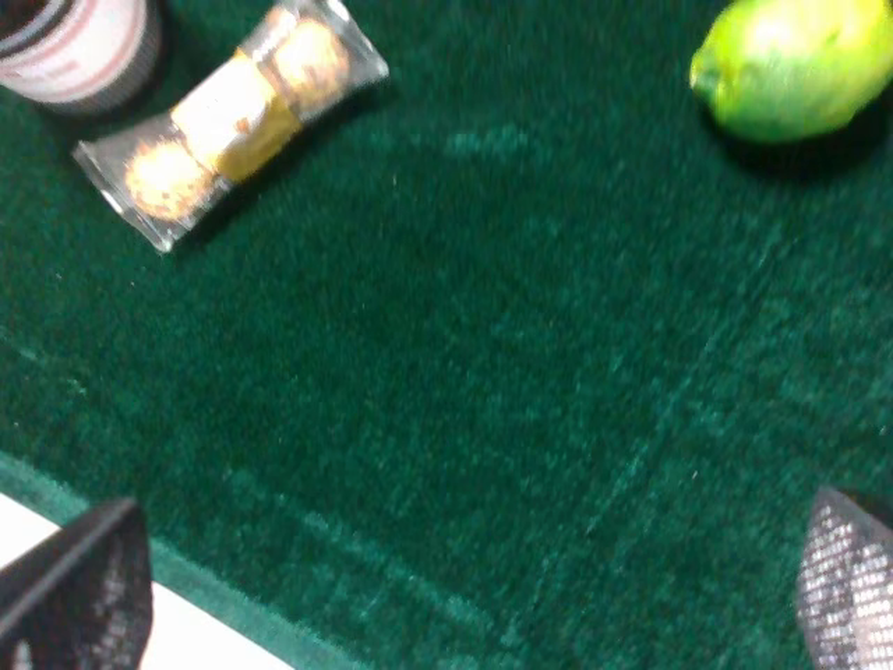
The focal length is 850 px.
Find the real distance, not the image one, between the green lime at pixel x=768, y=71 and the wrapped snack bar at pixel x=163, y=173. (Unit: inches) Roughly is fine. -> Somewhere around 10 inches.
